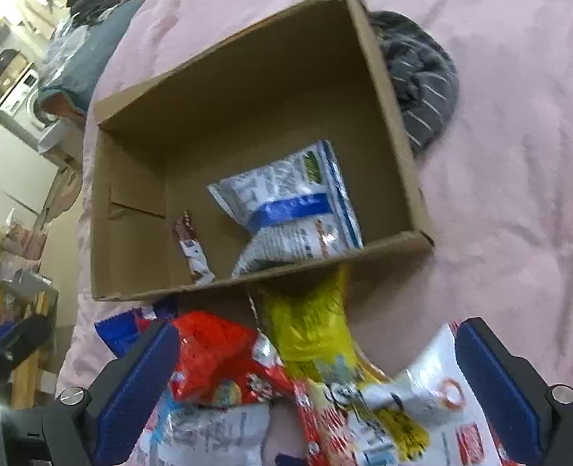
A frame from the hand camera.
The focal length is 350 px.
Query: So how far away from us is the spot at (403, 97) in this picture (metres)?
Result: Roughly 0.283 m from the viewpoint.
Query: Can you tell how far the spot at (232, 134) is from the camera (metres)?
Result: 0.356 m, roughly.
Query: How far is the box @ (246, 72) from me, looking through this camera (metres)?
Result: Somewhere near 0.282 m.
